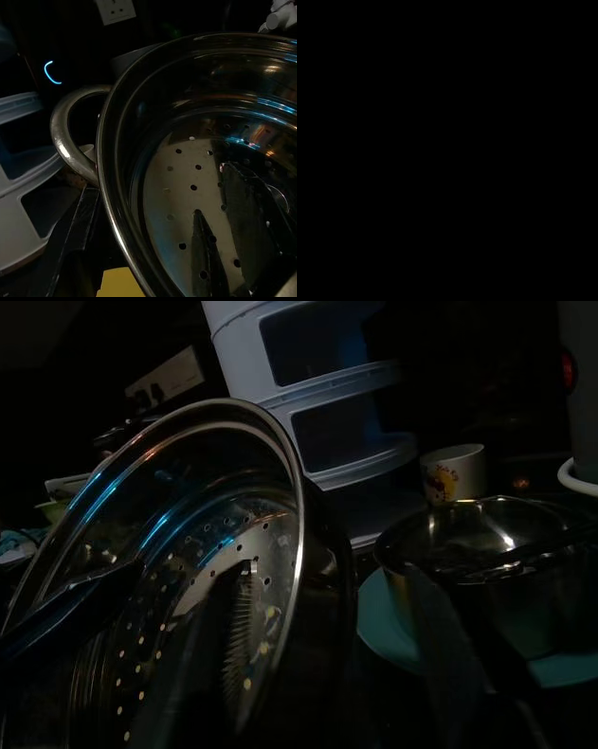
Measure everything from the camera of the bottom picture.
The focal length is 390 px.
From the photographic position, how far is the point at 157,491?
203 mm

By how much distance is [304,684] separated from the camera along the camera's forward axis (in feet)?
0.277

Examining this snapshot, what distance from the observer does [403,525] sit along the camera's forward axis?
0.354 m

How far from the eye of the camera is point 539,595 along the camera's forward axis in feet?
0.776

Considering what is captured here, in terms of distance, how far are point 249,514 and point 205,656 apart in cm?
11.9

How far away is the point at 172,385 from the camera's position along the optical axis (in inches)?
36.21

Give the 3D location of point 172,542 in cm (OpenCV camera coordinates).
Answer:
(-6.9, 0.9, 20.8)

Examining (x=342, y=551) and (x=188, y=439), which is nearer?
(x=342, y=551)

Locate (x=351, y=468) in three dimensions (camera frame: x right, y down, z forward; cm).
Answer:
(6.3, -6.9, 46.2)

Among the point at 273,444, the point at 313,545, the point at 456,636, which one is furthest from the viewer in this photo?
the point at 273,444

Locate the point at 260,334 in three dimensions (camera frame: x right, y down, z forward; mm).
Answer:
(-44, -217, 429)

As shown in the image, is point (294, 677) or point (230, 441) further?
point (230, 441)

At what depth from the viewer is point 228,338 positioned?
45.4cm

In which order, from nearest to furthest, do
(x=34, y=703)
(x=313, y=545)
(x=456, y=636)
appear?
(x=456, y=636) → (x=313, y=545) → (x=34, y=703)

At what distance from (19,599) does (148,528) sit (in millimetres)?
73

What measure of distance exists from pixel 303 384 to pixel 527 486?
31.7 centimetres

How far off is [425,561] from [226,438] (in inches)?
8.81

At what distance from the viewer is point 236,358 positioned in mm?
464

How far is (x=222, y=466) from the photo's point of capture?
18.9 centimetres

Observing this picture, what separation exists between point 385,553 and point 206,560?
0.171 meters

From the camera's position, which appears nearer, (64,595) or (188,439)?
(64,595)

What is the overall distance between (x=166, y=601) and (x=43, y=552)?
70 mm

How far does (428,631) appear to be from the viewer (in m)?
0.088
